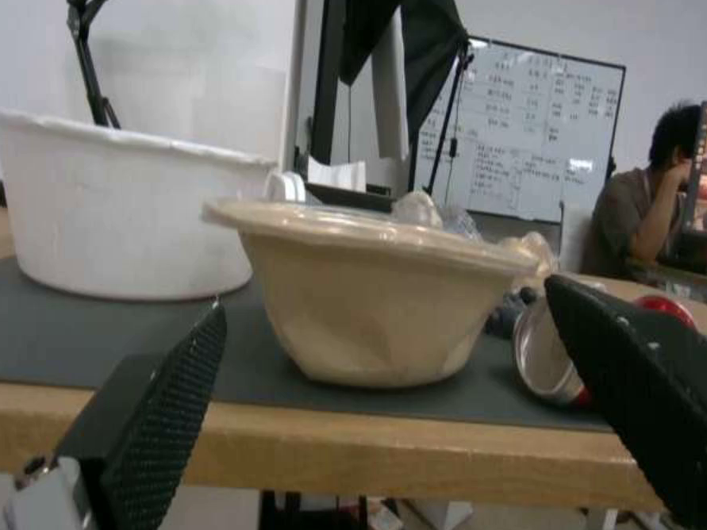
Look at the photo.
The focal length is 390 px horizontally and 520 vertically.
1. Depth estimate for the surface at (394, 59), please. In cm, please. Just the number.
121.9
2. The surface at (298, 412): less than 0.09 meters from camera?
no
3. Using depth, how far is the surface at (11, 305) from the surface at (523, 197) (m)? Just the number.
2.852
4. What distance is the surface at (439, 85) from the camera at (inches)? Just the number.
54.4
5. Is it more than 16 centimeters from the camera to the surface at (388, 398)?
yes
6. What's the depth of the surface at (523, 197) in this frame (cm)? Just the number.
269.7
